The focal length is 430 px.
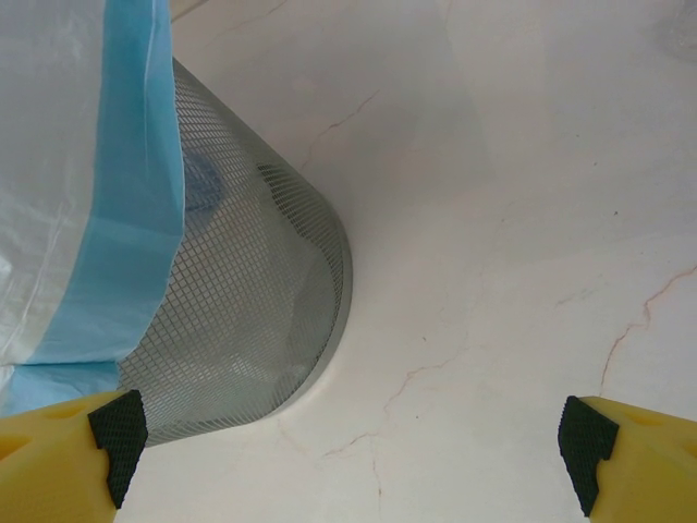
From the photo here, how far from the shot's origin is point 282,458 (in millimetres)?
304

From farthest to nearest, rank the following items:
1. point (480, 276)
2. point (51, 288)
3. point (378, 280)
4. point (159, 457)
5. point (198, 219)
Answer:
1. point (159, 457)
2. point (378, 280)
3. point (480, 276)
4. point (198, 219)
5. point (51, 288)

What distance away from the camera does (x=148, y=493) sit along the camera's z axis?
0.353 m

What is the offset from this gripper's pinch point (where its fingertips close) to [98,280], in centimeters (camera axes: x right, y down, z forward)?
(-6.2, -2.9, 1.0)

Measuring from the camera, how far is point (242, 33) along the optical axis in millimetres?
442

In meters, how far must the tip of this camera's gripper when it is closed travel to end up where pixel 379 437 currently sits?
0.202

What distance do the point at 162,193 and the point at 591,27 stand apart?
29.8 cm

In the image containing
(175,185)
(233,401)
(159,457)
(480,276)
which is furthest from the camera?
(159,457)

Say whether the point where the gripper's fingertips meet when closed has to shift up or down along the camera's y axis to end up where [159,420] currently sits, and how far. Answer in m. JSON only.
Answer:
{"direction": "down", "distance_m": 0.035}

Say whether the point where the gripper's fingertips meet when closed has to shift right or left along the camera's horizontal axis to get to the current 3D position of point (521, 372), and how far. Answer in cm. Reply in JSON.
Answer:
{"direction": "right", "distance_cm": 10.1}

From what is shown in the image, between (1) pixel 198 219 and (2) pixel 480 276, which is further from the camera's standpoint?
(2) pixel 480 276

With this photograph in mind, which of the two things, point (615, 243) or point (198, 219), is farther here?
point (615, 243)

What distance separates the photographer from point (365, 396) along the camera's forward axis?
0.288m

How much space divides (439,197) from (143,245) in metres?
0.225

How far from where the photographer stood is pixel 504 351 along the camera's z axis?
0.256 meters

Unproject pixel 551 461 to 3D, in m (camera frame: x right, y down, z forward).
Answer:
(0.112, 0.109, 0.232)

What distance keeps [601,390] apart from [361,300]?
0.155 metres

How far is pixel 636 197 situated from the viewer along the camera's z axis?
0.243 m

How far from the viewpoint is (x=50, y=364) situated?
109 mm

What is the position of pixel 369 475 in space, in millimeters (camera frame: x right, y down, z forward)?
(15, 138, 274)

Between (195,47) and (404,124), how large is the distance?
0.291m

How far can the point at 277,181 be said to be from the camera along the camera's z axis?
0.795ft

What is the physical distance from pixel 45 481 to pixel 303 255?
0.193m

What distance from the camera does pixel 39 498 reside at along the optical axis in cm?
6.4

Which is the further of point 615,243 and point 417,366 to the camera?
point 417,366

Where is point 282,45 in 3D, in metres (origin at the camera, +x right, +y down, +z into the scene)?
(-0.061, -0.208, 0.408)

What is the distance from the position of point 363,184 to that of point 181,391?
0.204 meters
